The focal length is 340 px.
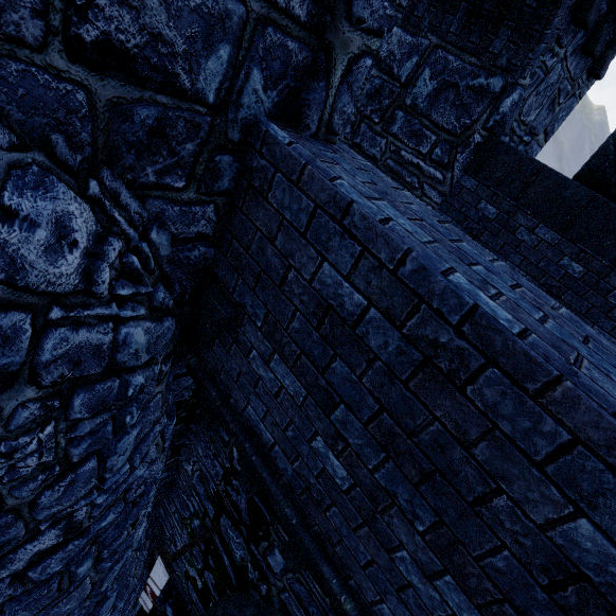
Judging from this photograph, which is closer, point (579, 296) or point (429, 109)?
point (579, 296)

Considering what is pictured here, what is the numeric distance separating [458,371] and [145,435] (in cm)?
346

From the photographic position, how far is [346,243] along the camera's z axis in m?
2.14

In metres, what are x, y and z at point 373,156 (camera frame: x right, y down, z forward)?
(1.14, -2.60, 5.88)

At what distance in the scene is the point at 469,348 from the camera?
1.70m

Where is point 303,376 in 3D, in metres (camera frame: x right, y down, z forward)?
(-0.03, 0.54, 2.64)

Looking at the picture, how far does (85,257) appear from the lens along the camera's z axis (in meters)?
2.11

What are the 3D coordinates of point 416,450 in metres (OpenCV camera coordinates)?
(0.66, 0.87, 2.02)

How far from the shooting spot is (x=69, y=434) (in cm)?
254

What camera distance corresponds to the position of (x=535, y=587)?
165 cm

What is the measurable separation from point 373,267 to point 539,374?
1.00 meters

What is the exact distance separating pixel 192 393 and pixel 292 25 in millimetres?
4249

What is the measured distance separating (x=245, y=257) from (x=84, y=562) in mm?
3984

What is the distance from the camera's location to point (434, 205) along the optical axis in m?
5.29

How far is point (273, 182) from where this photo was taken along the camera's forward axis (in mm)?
2515

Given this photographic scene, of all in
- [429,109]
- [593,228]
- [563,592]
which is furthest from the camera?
[429,109]

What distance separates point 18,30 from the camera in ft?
5.21

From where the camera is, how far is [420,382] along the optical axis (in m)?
1.93

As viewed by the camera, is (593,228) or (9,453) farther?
(593,228)

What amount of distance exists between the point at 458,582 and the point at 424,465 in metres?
0.73

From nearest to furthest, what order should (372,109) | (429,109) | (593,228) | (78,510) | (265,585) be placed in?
(78,510) → (593,228) → (265,585) → (429,109) → (372,109)

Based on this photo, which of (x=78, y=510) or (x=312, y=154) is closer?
(x=312, y=154)

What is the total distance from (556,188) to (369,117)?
10.3ft
